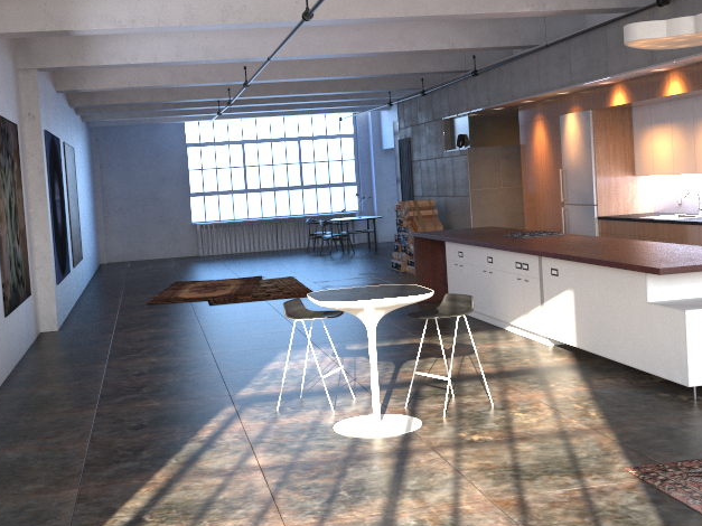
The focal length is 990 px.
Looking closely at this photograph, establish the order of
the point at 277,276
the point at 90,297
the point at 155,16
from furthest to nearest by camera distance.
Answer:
the point at 277,276 → the point at 90,297 → the point at 155,16

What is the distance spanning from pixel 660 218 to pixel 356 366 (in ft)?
14.9

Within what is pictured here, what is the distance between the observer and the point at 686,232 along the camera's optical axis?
434 inches

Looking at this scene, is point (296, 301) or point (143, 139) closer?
point (296, 301)

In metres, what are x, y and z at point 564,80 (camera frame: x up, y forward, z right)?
(2.31, 12.58, 2.69)

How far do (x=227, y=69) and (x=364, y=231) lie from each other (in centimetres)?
960

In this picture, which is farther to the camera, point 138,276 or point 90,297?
point 138,276

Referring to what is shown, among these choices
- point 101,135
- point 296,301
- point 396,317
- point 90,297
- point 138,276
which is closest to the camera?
point 296,301

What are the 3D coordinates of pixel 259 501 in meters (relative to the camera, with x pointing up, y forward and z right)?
(-1.32, 5.50, -0.51)

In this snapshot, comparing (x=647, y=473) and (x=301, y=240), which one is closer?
(x=647, y=473)

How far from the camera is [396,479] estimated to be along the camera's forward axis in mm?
5767

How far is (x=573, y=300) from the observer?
8.97 meters

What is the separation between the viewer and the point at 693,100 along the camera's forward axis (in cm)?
1165

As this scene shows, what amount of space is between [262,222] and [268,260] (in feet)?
12.0

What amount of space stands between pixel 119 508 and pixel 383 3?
22.4 feet

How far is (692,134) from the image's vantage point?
11.7 meters

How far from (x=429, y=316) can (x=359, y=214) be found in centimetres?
1984

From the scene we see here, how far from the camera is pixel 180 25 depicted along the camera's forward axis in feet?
33.6

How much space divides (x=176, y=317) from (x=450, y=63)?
661 cm

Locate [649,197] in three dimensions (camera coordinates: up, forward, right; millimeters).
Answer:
(868, 13235, 3940)

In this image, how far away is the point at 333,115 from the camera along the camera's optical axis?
88.3 feet

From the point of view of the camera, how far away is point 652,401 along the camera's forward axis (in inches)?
287

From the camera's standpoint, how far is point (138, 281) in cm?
1971
